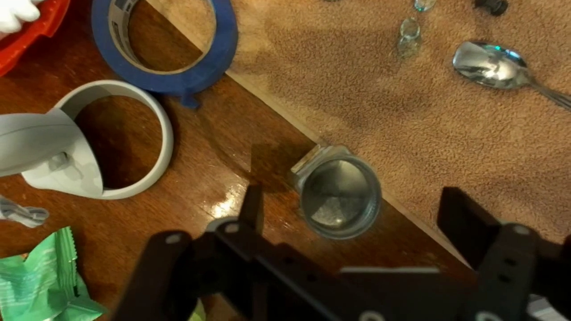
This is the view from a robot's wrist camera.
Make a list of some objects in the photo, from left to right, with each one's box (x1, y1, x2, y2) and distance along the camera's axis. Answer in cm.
- green plastic wrapper: [0, 226, 106, 321], 23.7 cm
- white bundled cable: [0, 195, 49, 228], 17.6 cm
- red plastic basket: [0, 0, 70, 77], 22.5 cm
- white ring-shaped stand: [22, 80, 174, 200], 22.7 cm
- blue tape roll: [91, 0, 238, 108], 25.0 cm
- brown towel: [148, 0, 571, 242], 28.6 cm
- small glass vial: [397, 17, 422, 58], 28.6 cm
- metal spoon: [453, 41, 571, 111], 28.9 cm

